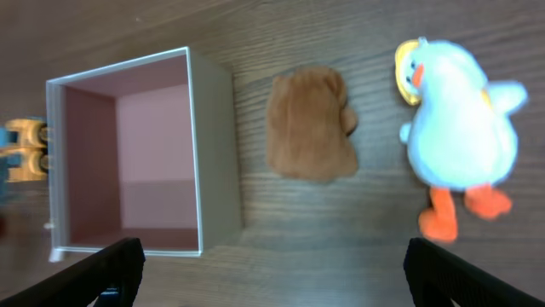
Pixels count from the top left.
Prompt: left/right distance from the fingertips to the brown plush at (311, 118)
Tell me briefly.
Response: Probably 1.3in right.

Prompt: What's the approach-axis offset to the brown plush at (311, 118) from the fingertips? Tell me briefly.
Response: 5.7in in the pointing direction.

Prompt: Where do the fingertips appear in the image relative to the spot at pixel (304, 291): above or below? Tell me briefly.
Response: In the image, the fingertips are above the spot at pixel (304, 291).

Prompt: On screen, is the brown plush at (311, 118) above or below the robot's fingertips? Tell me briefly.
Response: In the image, the brown plush at (311, 118) is above the robot's fingertips.

